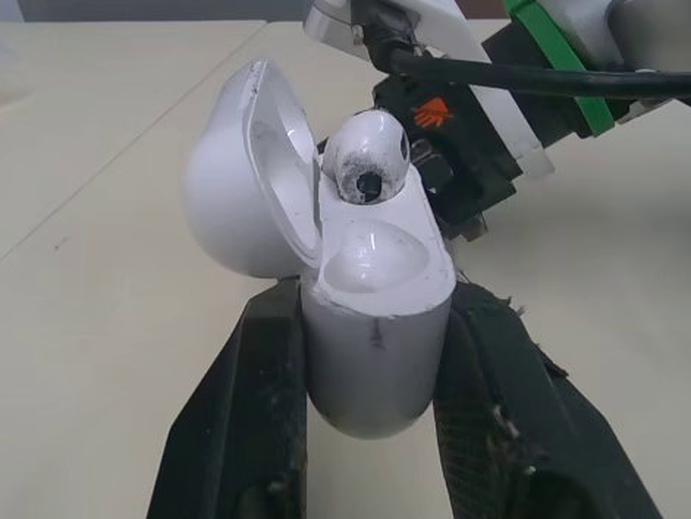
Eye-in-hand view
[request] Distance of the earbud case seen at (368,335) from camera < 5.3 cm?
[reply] Nope
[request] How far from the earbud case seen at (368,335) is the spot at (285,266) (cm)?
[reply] Just about 1.6 cm.
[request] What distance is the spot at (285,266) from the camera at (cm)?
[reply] Depth: 8.0 cm.
